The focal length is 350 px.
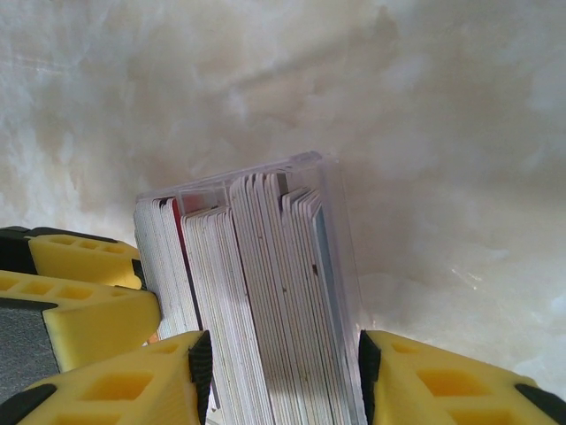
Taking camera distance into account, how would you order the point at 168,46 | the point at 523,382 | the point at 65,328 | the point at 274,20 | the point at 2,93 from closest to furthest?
the point at 523,382 < the point at 65,328 < the point at 274,20 < the point at 168,46 < the point at 2,93

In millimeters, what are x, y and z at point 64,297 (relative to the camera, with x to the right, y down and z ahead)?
(-77, 29, 121)

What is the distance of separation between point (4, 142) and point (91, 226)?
132 millimetres

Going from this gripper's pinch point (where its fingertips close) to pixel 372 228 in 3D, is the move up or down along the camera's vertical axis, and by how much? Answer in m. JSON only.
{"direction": "up", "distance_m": 0.030}

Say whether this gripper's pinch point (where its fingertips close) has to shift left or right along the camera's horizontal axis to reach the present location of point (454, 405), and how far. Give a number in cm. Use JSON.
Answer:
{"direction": "right", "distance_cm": 2.8}

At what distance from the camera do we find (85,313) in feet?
0.370

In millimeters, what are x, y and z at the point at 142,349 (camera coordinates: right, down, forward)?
(-32, 30, 79)

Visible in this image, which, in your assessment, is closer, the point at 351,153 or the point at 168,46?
the point at 351,153

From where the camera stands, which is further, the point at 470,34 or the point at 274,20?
the point at 274,20

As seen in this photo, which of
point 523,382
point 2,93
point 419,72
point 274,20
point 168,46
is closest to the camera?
point 523,382

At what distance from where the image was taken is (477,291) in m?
0.132

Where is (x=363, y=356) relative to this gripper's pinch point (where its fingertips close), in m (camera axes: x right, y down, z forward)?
(0.020, 0.000, -0.005)

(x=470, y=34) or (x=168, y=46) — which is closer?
(x=470, y=34)

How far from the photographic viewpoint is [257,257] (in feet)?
0.319

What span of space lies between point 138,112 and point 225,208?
138 mm

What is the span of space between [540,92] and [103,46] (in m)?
0.230

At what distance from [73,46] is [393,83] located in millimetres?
214

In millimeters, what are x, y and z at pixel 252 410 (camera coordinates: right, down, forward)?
(-10, 61, 109)

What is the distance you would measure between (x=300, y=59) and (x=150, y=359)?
0.131 m

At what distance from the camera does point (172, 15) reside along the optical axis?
0.183m

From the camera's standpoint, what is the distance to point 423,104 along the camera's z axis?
13.0cm

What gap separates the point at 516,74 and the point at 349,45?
0.200ft

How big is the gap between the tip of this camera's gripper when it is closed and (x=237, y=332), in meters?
0.019

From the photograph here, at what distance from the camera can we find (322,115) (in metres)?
0.151

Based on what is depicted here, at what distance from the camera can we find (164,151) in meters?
0.203

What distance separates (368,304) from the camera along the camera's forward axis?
0.511ft

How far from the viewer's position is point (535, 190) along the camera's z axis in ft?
0.386
